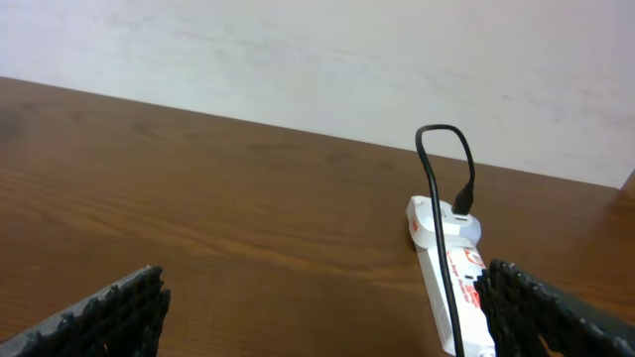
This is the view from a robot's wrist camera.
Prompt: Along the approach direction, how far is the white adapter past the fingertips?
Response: Looks like 20.8 centimetres.

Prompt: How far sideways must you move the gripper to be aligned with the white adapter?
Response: From here, 15.0 centimetres right.

